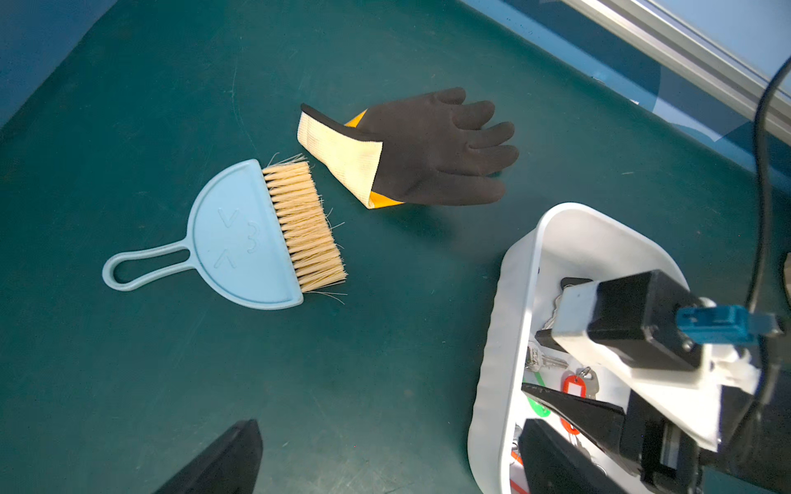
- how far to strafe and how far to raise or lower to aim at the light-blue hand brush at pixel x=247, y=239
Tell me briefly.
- Go 11.0 cm to the left and 0.6 cm up.
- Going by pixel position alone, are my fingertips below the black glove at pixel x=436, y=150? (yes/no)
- Yes.
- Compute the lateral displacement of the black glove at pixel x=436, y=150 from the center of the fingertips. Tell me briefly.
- Should be 4.2 cm to the right.
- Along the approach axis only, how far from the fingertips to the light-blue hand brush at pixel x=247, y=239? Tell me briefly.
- Approximately 13.6 cm.
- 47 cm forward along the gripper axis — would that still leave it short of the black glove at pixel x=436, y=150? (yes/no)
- no
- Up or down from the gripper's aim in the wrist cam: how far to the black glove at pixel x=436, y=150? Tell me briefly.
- Go 5.8 cm up.
